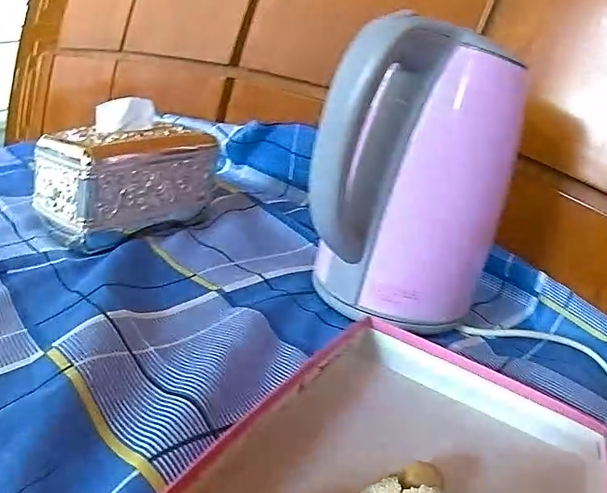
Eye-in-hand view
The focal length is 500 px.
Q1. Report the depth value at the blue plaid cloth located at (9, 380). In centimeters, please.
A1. 25.1 cm

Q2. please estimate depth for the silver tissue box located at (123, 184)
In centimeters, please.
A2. 43.9 cm

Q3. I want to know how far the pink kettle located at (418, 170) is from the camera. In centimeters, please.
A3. 34.9 cm

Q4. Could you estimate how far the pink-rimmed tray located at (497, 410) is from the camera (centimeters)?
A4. 29.6 cm

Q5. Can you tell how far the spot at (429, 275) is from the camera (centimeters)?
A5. 37.4 cm

